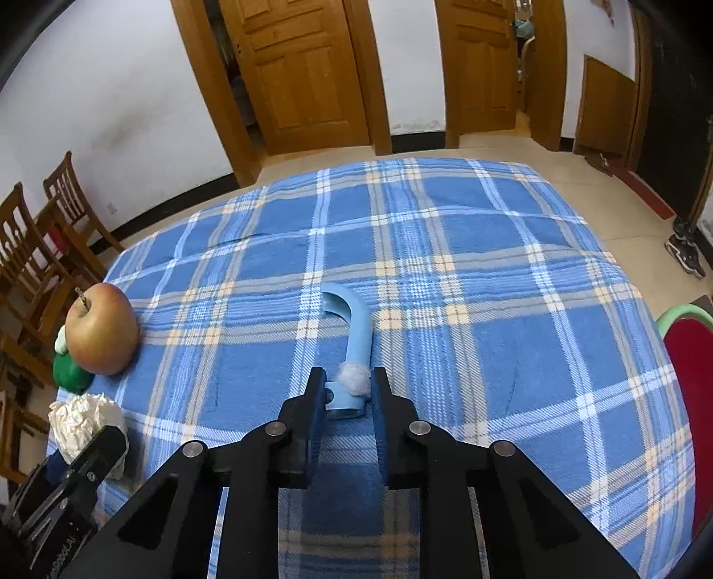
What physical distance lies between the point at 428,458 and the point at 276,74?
2026 mm

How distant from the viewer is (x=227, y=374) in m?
0.144

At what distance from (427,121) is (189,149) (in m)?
1.459

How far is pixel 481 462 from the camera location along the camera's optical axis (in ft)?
0.210

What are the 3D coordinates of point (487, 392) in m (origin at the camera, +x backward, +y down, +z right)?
(-0.114, 0.041, 0.065)

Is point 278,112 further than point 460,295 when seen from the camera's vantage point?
Yes

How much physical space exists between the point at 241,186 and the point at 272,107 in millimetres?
627

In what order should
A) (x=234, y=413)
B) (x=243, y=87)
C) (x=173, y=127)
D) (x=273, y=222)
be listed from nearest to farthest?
(x=234, y=413)
(x=273, y=222)
(x=173, y=127)
(x=243, y=87)

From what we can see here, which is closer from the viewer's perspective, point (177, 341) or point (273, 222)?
point (177, 341)

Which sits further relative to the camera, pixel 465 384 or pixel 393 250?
pixel 393 250

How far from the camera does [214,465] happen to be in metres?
0.063

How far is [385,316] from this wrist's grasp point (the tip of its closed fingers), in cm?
4.0

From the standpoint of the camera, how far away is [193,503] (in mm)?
44

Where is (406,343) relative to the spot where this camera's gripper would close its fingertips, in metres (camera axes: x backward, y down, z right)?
(-0.008, -0.017, 0.027)

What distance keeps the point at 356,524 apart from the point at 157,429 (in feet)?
0.418

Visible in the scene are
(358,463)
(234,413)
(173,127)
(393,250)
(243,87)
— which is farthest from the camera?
(243,87)

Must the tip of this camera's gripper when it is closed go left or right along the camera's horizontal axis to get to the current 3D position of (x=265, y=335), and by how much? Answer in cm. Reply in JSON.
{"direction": "left", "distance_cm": 5.1}

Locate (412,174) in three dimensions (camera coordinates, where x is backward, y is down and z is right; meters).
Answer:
(-0.225, -0.118, 0.056)

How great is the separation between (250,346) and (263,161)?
2.063 m

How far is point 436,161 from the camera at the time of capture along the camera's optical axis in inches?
9.16

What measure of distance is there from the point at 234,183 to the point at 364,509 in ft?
6.078

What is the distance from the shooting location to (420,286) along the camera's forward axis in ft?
0.515

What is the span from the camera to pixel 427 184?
0.215 metres

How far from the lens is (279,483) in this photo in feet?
0.205

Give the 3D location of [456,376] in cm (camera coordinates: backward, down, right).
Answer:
(-12.2, 3.4, 5.1)

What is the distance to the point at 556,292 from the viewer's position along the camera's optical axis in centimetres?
13.7

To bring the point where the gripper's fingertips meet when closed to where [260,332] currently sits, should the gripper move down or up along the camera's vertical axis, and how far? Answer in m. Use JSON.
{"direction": "up", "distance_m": 0.020}
